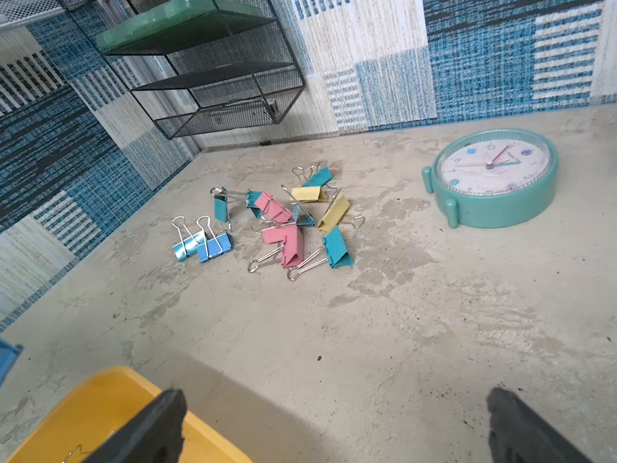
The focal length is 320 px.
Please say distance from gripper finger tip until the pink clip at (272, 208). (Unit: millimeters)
387 mm
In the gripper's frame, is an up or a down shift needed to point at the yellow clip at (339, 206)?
down
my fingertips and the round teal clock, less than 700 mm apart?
yes
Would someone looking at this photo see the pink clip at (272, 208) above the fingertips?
yes
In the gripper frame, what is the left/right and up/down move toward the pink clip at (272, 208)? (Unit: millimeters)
left by 94 mm / down by 95 mm
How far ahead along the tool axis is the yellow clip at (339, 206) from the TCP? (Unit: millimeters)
344 mm
